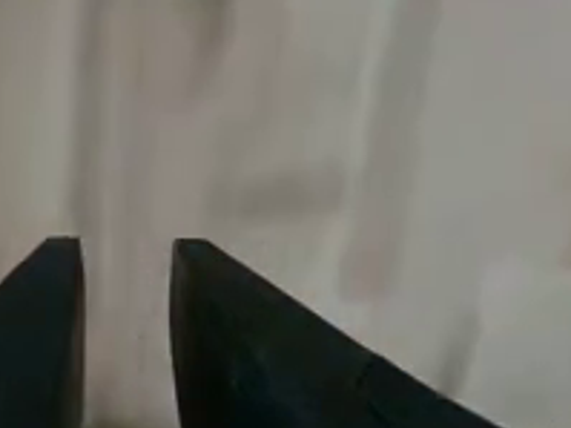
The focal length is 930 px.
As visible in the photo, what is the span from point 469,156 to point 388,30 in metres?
0.046

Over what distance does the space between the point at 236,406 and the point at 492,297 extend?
0.796 feet

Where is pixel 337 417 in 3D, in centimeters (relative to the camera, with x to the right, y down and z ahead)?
(0.3, 1.4, 6.9)

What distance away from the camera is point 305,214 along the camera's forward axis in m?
0.300

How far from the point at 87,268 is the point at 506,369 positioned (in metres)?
0.138

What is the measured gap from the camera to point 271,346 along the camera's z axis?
8.0 centimetres

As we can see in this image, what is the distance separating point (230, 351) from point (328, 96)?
204 millimetres

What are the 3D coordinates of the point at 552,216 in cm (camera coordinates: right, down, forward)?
(7.6, 0.0, 30.3)

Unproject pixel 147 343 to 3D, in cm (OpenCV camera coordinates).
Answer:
(-4.7, 4.4, 32.1)

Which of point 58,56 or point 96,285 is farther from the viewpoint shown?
point 96,285

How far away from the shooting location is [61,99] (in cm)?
27.8

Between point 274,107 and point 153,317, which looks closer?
point 274,107

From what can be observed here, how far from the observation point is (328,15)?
0.269 metres

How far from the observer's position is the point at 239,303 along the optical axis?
0.292 feet

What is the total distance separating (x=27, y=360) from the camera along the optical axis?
0.072 meters

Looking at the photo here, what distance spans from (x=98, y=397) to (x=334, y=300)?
0.298ft

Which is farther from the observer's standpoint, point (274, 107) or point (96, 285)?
point (96, 285)

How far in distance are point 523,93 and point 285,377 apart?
224 millimetres

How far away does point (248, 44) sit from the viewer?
272mm

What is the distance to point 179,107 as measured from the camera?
0.281 meters

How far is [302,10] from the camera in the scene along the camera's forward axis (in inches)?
10.56
